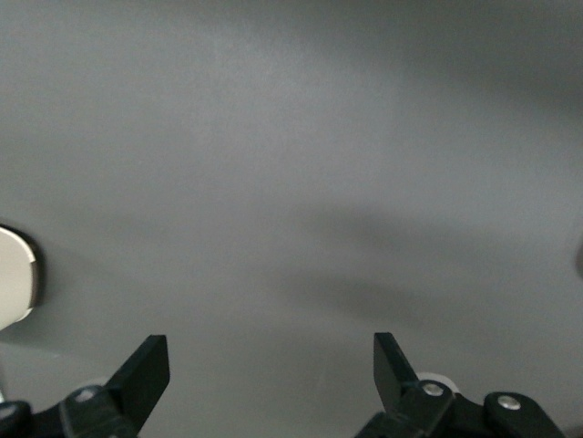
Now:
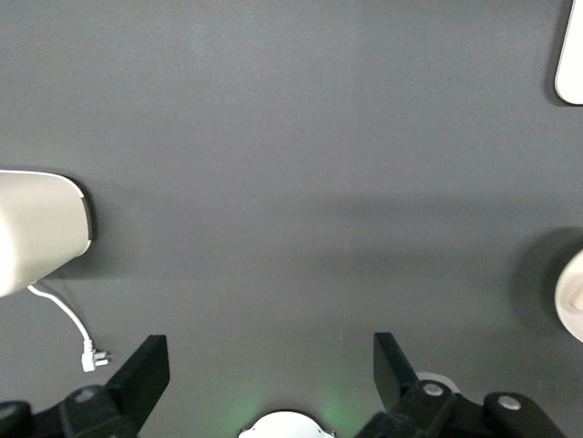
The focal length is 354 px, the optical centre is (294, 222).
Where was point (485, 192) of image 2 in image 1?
[487, 350]
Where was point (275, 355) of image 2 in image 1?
out of view
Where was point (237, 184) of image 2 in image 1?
[211, 283]
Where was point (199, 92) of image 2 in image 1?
[188, 177]
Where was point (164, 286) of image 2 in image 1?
[105, 372]
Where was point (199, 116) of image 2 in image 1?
[183, 202]
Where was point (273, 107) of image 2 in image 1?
[269, 211]
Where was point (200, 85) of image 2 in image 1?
[192, 170]
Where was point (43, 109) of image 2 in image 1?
[7, 155]
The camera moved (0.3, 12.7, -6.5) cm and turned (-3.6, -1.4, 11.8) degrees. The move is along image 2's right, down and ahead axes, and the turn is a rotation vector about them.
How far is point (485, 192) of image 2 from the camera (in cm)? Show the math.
In image 1: (487, 350)
Lens distortion: small
Corrected for the turn = (487, 350) rotated by (3.6, 1.4, -11.8) degrees = (515, 285)
Shift in y = 285 - 192 = 93 px
Pixels from centre = 285 - 222 = 63 px
Depth = (focal length * move down - pixels from centre * move ahead) / shift = (354 * 12.7 - 63 * (-6.5)) / 93 = (4495.8 - (-409.5)) / 93 = 4905.3 / 93 = 52.7 cm
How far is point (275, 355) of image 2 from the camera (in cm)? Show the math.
In image 1: out of view, so can't triangulate
Depth ≈ 63.0 cm
